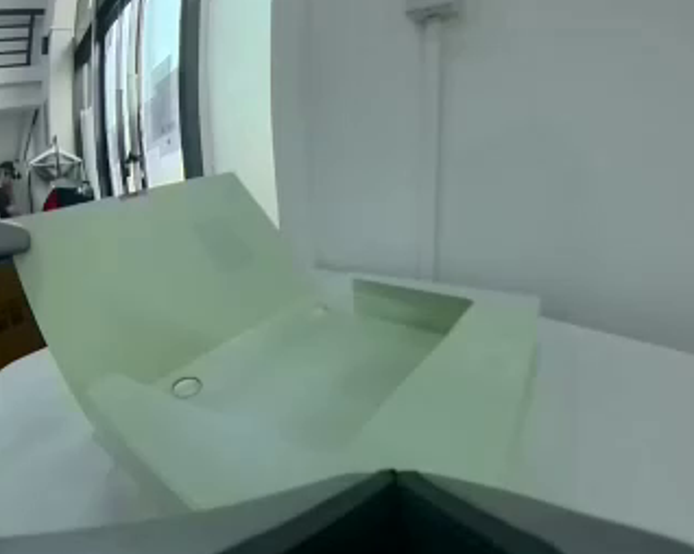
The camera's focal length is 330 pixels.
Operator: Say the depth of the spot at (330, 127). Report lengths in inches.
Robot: 24.7 inches
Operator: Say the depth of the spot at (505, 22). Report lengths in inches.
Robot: 15.2 inches
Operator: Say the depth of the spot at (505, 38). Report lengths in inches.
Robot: 15.5 inches
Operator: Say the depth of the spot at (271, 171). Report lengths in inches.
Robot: 50.3 inches
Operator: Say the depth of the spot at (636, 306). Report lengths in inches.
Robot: 13.9 inches
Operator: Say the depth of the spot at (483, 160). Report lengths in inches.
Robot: 18.2 inches
